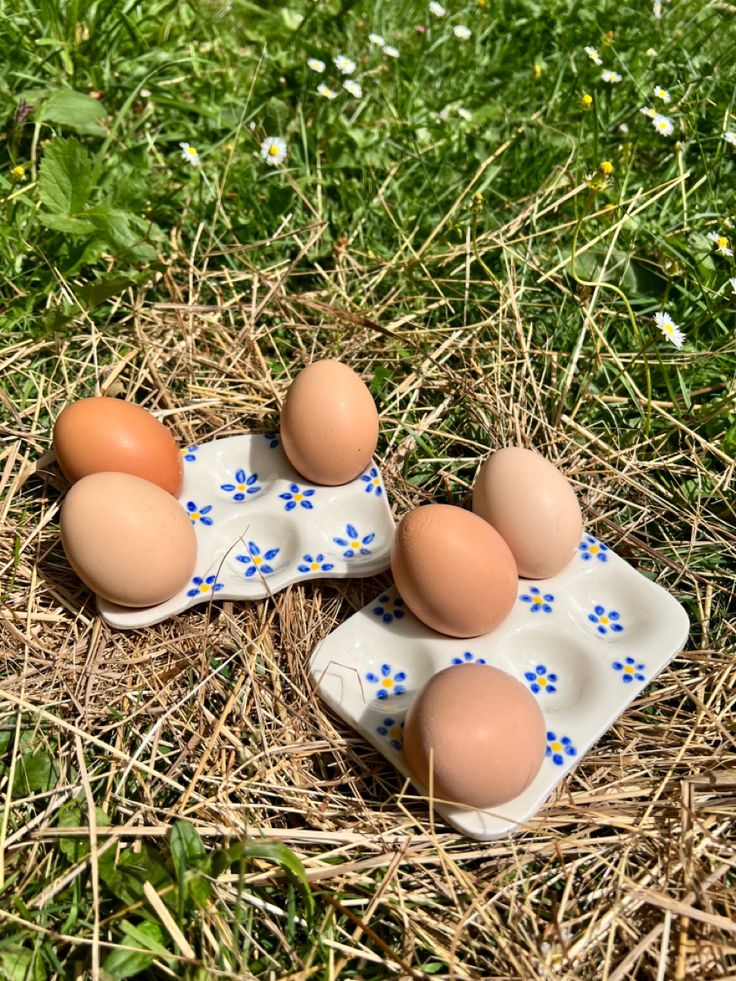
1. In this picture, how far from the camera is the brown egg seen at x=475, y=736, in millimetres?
417 mm
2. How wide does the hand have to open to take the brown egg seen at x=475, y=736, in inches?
1.8 in
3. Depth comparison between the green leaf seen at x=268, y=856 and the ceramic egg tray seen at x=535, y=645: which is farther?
the ceramic egg tray
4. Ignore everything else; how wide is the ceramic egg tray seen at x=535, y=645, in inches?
3.8 in
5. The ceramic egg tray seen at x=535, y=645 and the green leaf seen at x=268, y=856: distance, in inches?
5.3 in
